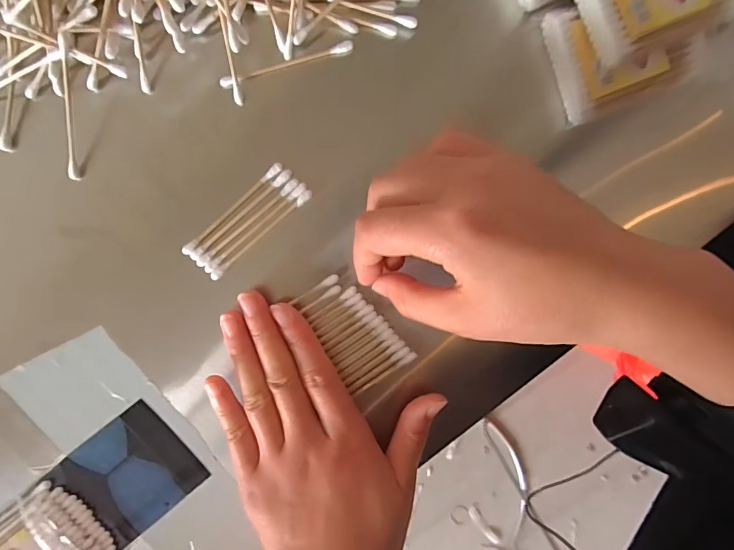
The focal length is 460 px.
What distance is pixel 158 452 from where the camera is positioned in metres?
0.26

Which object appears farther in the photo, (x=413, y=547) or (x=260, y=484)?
(x=413, y=547)

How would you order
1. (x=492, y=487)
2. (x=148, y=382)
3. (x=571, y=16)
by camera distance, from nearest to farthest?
1. (x=571, y=16)
2. (x=148, y=382)
3. (x=492, y=487)

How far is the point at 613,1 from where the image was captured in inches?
8.51

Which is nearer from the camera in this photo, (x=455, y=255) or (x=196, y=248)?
(x=455, y=255)

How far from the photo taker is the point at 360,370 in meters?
0.26

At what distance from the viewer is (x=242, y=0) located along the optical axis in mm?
230

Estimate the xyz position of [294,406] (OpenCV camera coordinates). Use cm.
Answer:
(-3.8, 7.0, 24.1)

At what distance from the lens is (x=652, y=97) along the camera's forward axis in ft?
0.81

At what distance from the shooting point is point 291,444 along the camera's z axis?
0.24 metres

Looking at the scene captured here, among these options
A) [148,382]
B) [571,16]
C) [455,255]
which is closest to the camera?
[455,255]

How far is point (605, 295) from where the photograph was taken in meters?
0.17

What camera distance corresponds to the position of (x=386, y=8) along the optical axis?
240mm

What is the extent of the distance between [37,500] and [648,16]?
1.339ft

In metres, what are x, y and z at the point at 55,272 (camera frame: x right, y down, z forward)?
(-0.174, -0.001, 0.254)

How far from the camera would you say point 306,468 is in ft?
0.78

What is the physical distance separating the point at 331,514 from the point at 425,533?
63.2 centimetres

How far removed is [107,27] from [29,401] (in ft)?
0.68

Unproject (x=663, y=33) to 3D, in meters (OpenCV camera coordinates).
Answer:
(0.144, -0.118, 0.223)

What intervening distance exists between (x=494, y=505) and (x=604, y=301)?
0.71 metres

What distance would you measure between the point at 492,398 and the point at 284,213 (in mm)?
164

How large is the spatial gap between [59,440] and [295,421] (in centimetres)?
14.3

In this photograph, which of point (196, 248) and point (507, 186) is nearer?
point (507, 186)
